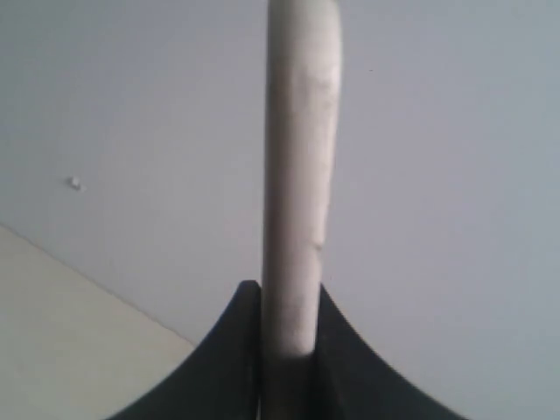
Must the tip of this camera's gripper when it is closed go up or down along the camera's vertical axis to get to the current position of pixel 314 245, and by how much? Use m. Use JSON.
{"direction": "up", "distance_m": 0.022}

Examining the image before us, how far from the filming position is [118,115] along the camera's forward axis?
1.701 feet

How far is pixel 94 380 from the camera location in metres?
0.499

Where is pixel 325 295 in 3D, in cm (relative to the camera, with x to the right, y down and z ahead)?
(1.2, 2.6, 10.9)

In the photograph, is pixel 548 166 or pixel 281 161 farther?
pixel 548 166

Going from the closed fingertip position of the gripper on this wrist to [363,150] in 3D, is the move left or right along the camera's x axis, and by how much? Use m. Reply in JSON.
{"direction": "right", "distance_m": 0.085}

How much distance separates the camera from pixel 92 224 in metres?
0.586

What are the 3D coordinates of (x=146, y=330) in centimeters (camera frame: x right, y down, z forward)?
(-18.1, 18.8, 59.4)

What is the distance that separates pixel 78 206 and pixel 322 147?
22.97 inches

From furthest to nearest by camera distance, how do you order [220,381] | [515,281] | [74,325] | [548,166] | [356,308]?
[74,325] → [356,308] → [515,281] → [548,166] → [220,381]

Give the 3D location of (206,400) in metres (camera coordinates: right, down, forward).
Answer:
(-0.011, 0.031, 0.066)

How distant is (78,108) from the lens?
0.536 meters

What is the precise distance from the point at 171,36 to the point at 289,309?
0.445 m

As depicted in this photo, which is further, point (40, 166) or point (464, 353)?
point (40, 166)

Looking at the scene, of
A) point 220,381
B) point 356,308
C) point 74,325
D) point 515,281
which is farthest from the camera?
point 74,325

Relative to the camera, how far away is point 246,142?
18.63 inches

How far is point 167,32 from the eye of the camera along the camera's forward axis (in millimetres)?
466

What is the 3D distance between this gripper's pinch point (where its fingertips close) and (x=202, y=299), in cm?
46.7

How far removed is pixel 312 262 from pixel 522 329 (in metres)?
0.448

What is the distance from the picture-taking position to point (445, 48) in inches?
15.01

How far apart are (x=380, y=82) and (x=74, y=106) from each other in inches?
14.59

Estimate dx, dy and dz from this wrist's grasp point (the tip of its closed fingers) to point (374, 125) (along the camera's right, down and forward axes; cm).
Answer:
(9.4, -9.8, 30.0)

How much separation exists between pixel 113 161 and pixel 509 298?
47.3cm

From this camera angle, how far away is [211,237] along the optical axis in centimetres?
53.0

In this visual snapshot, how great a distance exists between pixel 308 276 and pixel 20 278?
24.69 inches

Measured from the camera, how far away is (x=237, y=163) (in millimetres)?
485

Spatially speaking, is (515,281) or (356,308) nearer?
(515,281)
